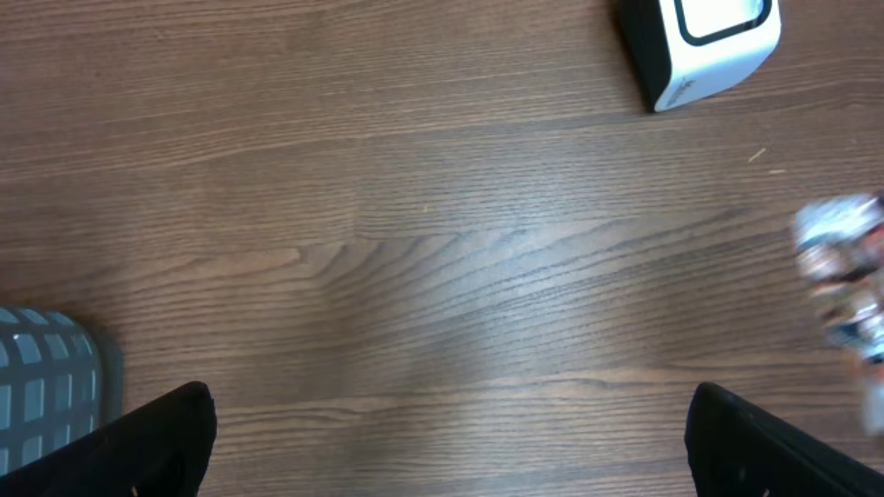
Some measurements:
Operator: The scanner at [698, 40] is the target. How far do I shift sideways and vertically to align in cm? Digits only. Count right and down as positive.
Robot: (+18.3, -6.7)
Operator: Lateral offset, tool tip to the bag at [843, 276] in cm? Digits only. Positive means right.
Robot: +33.1
Operator: Need depth of the scanner at [698, 40] from the camera. Give it in cm. Digits only.
Robot: 32.0
Operator: if the hand moves 20 cm straight ahead, does it still fall short of the bag at [843, 276]
Return a boolean.
Robot: true
